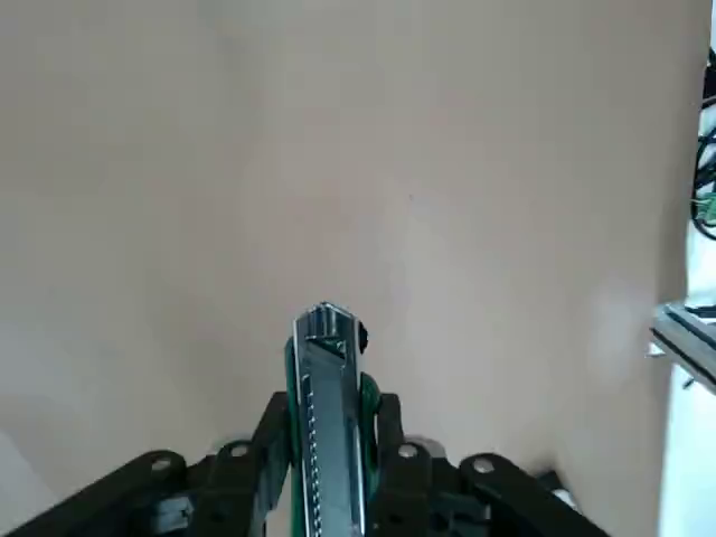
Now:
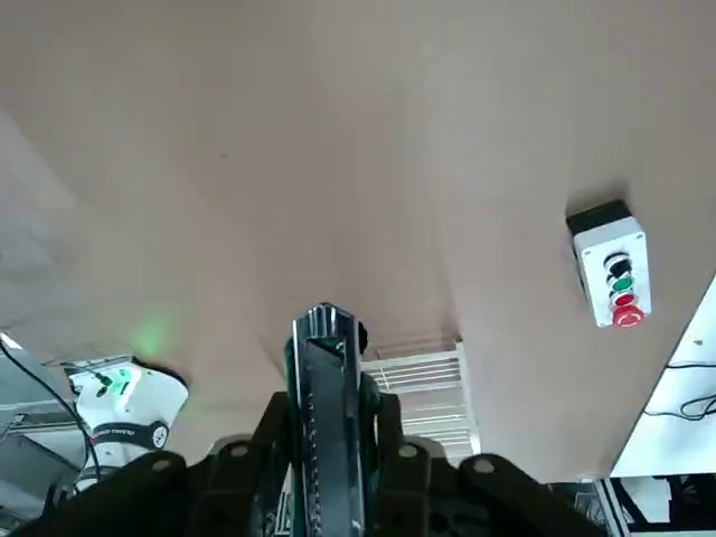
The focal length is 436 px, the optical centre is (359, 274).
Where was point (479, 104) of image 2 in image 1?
[412, 412]
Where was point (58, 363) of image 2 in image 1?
out of view
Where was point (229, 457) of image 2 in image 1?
on the gripper
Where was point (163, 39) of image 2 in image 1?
[158, 383]
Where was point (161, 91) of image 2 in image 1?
[151, 414]
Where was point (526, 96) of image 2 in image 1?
[449, 405]
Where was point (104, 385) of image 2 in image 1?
out of view
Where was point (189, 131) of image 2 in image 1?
[172, 440]
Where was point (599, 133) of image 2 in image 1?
[513, 424]
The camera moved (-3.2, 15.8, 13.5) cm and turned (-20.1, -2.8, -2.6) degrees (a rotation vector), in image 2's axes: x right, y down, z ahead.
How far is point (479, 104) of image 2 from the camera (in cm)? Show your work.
In image 1: (412, 412)
Lens distortion: small
Without the rotation = (412, 412) rotated by (20.1, 2.8, 2.6) degrees = (428, 258)
Parallax in y = 258 - 104 = 154 px
Pixels from centre = 258 - 274 = -16 px
Depth = (focal length × move down - pixels from centre × move ahead) / parallax = (436 × 15.8 - (-16) × 13.5) / 154 = (6888.8 - (-216)) / 154 = 7104.8 / 154 = 46.1 cm
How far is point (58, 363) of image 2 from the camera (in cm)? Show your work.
In image 1: out of view, so can't triangulate
Estimated depth ≈ 83.0 cm
